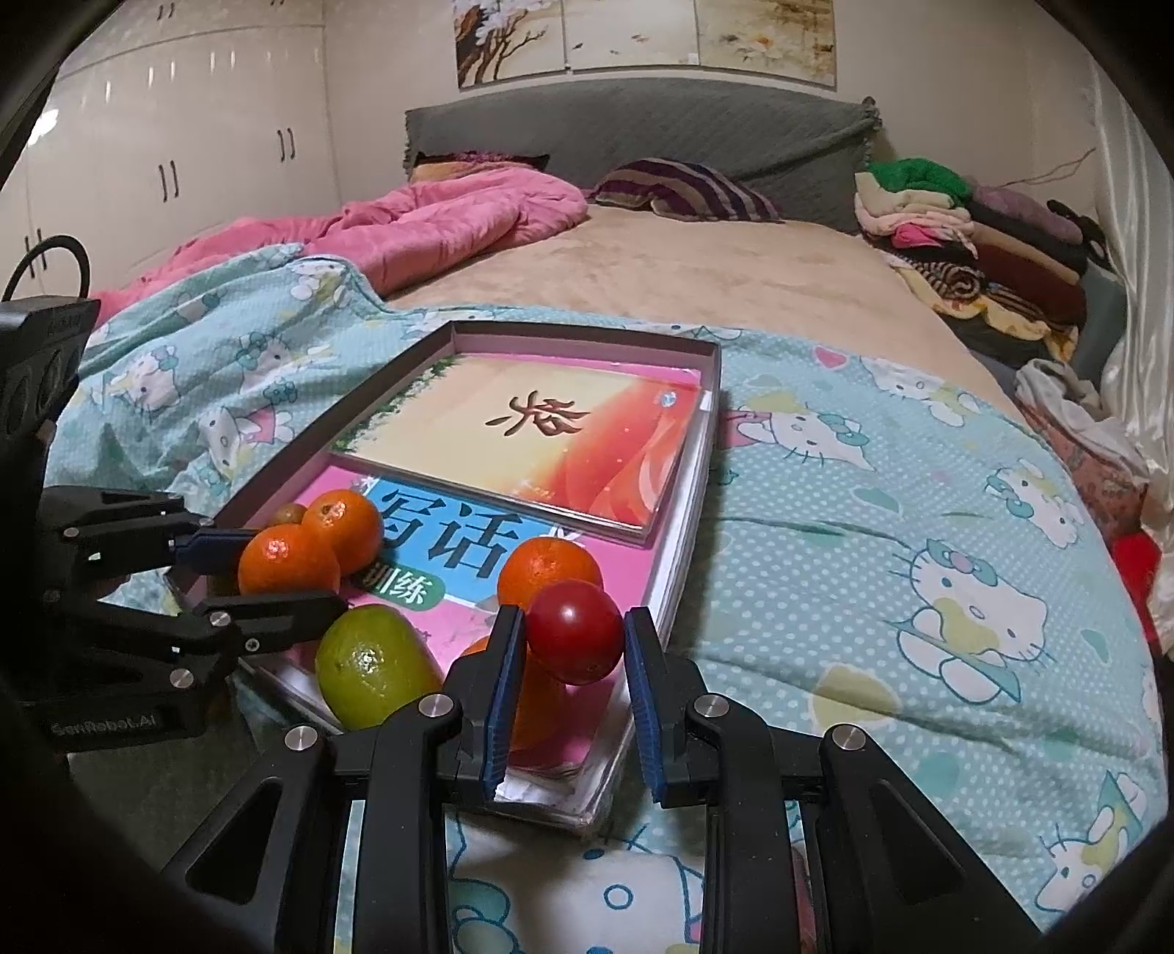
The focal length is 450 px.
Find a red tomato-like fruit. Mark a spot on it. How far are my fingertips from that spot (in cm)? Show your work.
Where the fingertips would meet: pixel (582, 628), depth ≈ 12.9 cm
Red tomato-like fruit: pixel (572, 621), depth ≈ 11.4 cm
Forward = object depth - fingertip depth = 11.4 - 12.9 = -1.5 cm
Right of the fingertips ≈ -0.3 cm
Down from the fingertips ≈ -0.6 cm
Distance = sqrt(forward^2 + right^2 + down^2) = sqrt((-1.5)^2 + (-0.3)^2 + (-0.6)^2) = 1.6 cm
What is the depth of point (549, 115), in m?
1.445
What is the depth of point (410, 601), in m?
0.182
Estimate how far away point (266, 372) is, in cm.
38.1
